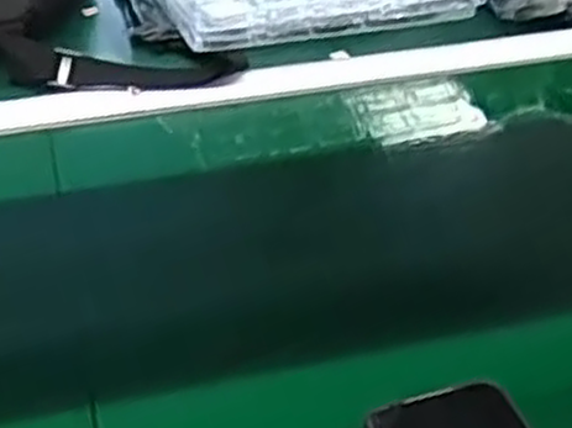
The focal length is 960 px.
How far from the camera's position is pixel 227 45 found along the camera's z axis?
0.81m

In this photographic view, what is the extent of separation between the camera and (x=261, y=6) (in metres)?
0.82

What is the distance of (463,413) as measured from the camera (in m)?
0.49

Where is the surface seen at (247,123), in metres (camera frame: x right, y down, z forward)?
(-0.035, -0.082, 0.863)

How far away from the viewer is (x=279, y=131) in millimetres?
870

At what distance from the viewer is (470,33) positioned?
2.994ft

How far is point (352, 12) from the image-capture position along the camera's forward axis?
2.692 feet

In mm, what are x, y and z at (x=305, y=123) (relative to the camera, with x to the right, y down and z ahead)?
(18, -82, 869)

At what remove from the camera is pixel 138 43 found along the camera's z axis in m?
0.88

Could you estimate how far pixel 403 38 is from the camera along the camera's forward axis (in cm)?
88.1

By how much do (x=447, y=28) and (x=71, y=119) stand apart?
361mm

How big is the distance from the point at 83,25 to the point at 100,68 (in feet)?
0.47

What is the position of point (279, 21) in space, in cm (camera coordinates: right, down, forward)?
(-0.5, -16.4, 80.9)

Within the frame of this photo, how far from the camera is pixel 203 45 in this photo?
2.662 ft
